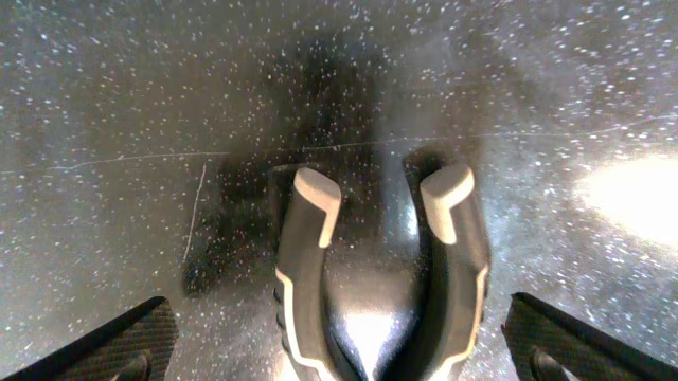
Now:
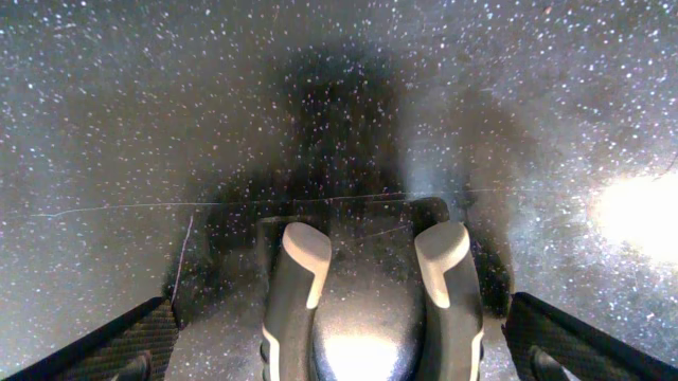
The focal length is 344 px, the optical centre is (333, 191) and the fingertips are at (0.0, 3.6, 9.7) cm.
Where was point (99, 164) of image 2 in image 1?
[112, 115]
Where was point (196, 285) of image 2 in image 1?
[209, 235]
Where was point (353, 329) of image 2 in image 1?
[361, 276]
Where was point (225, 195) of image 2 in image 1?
[236, 144]
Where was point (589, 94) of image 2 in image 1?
[587, 37]
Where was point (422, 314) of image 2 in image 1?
[427, 259]
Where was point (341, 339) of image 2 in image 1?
[350, 287]
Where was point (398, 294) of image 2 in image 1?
[405, 241]
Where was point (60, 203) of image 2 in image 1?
[76, 156]
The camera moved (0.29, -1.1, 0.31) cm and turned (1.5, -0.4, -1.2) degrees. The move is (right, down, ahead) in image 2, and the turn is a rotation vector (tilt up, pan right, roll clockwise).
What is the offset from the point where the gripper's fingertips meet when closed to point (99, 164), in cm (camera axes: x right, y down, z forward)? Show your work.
Match in image 1: (112, 115)
Lens distortion: small
Without the rotation = (112, 115) rotated by (-1.5, 0.4, 1.2) degrees = (118, 120)
Parallax in y = 120 - 164 = -44 px
Pixels from centre = 120 - 191 = -71 px
Depth = (focal length · move down - pixels from centre · move ahead) / parallax = (344 · (-1.1) - (-71) · 0.31) / (-44) = (-378.4 - (-22.01)) / (-44) = -356.39 / (-44) = 8.1 cm
Right of the camera = (x - centre x) · depth / focal length = (99 - 333) · 8.1 / 344 = -5.5 cm
Down from the camera = (y - centre y) · depth / focal length = (164 - 191) · 8.1 / 344 = -0.6 cm
From the fingertips = (right, down, depth) - fingertips = (-5.5, -0.6, 8.1) - (0.0, 3.6, 9.7) = (-5.5, -4.2, -1.6) cm
Is that point where the fingertips would close? no
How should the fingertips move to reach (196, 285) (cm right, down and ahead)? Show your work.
Match in image 1: (209, 235)
Lens distortion: small
Without the rotation = (209, 235) rotated by (-1.5, 0.4, 1.2) degrees = (210, 241)
Parallax in y = 241 - 285 = -44 px
Pixels from centre = 241 - 191 = 50 px
Depth = (focal length · move down - pixels from centre · move ahead) / parallax = (344 · (-1.1) - 50 · 0.31) / (-44) = (-378.4 - 15.5) / (-44) = -393.9 / (-44) = 9.0 cm
Right of the camera = (x - centre x) · depth / focal length = (196 - 333) · 9.0 / 344 = -3.6 cm
Down from the camera = (y - centre y) · depth / focal length = (285 - 191) · 9.0 / 344 = 2.5 cm
From the fingertips = (right, down, depth) - fingertips = (-3.6, 2.5, 9.0) - (0.0, 3.6, 9.7) = (-3.6, -1.1, -0.7) cm
Is that point where the fingertips would close? maybe
